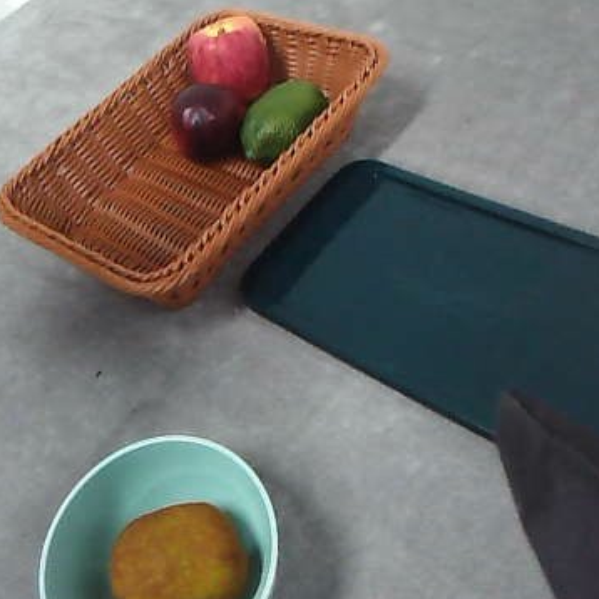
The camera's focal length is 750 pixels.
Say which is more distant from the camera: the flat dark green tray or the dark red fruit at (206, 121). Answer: the dark red fruit
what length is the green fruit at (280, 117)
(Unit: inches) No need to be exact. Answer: 3 inches
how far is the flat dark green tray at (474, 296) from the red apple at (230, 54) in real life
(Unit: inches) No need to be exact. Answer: 11 inches
